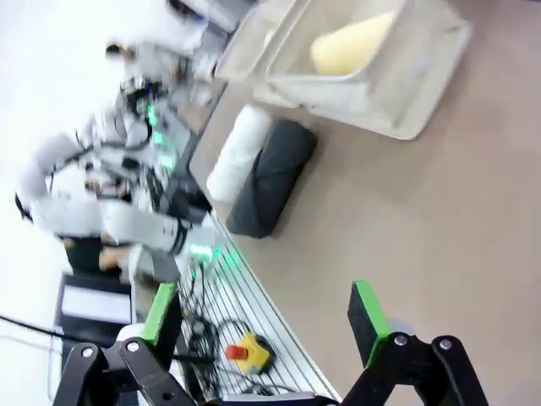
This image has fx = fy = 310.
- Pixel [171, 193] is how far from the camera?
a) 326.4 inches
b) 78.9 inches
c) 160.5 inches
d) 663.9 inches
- b) 78.9 inches
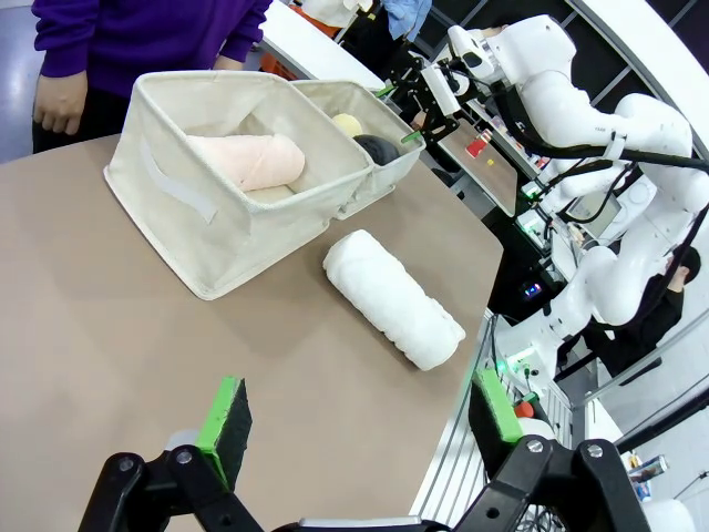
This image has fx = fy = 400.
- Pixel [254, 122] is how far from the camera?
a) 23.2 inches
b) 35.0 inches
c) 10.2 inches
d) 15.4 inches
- a) 23.2 inches
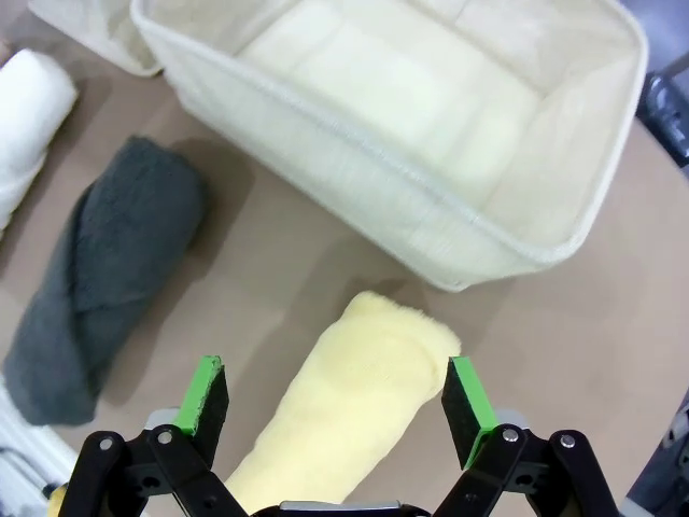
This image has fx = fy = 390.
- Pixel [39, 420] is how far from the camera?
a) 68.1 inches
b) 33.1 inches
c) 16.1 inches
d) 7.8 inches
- d) 7.8 inches
